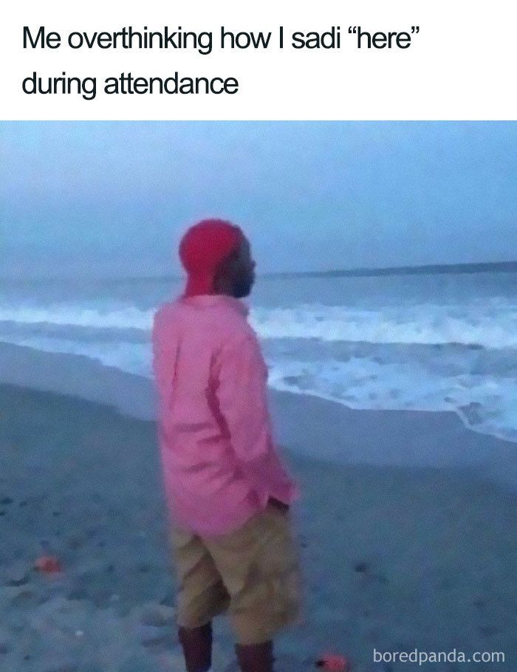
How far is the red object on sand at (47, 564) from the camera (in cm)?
236.3
